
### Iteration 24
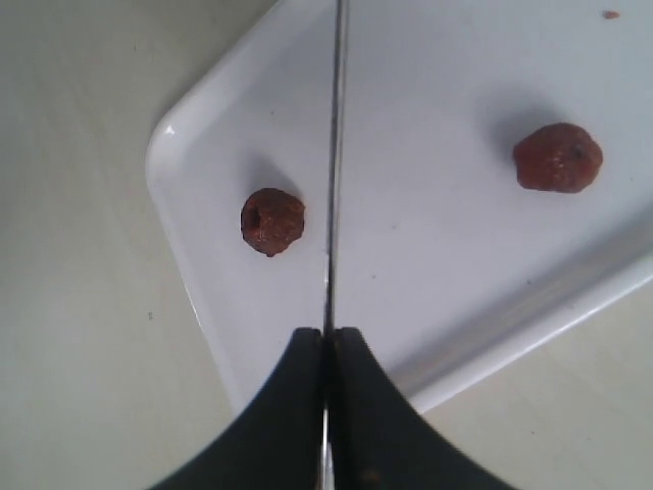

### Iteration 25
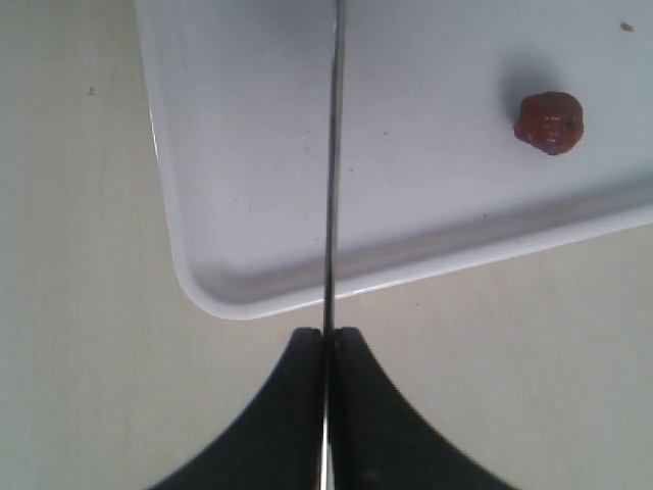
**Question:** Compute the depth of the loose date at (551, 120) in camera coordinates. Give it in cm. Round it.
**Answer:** 19 centimeters

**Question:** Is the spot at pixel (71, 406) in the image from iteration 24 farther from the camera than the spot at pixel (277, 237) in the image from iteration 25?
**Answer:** yes

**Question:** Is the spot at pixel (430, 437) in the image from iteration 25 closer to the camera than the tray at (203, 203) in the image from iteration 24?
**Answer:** yes

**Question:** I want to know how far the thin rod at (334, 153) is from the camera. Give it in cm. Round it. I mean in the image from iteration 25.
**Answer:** 23 centimeters

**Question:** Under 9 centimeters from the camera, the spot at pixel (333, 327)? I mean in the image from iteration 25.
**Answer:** no

